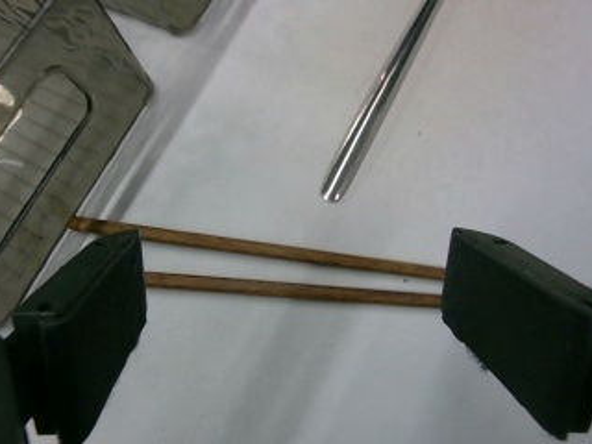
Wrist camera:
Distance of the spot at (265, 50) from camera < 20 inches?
yes
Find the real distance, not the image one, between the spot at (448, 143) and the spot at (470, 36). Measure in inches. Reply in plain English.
Estimated: 2.3 inches.
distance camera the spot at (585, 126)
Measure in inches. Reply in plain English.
7.3 inches or so.
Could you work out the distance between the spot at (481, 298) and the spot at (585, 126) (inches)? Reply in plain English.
Close to 5.6 inches.
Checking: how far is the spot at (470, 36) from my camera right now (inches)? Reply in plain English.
That's 8.0 inches.
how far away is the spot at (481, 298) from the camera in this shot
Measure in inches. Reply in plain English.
Approximately 3.4 inches.
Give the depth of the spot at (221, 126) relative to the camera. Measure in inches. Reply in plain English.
Close to 8.0 inches.
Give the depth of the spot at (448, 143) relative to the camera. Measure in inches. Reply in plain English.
That's 7.4 inches.
